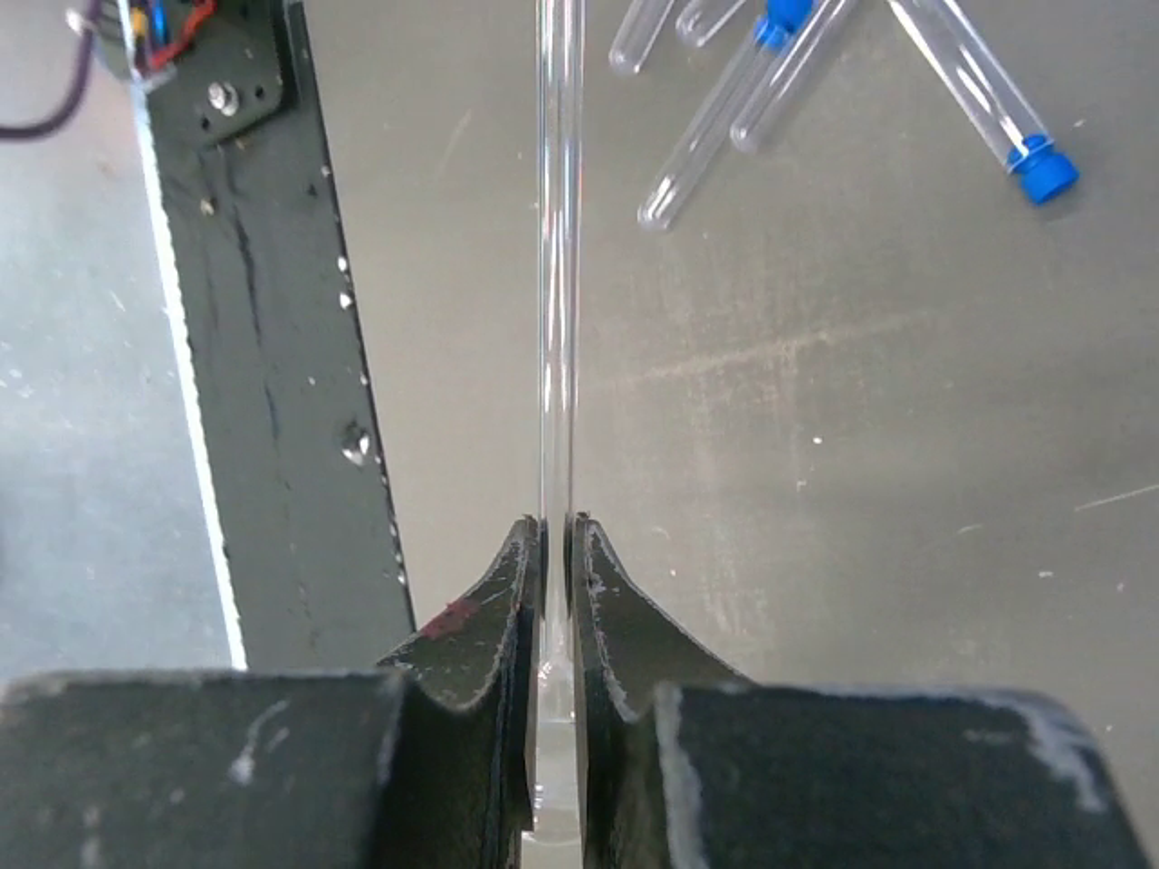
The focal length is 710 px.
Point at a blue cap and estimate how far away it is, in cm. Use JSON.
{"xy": [1044, 171], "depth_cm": 19.8}
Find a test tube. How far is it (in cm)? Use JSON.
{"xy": [938, 28], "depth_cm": 21.5}
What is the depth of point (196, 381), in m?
0.38
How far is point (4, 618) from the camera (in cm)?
48.2
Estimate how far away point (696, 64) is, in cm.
25.0
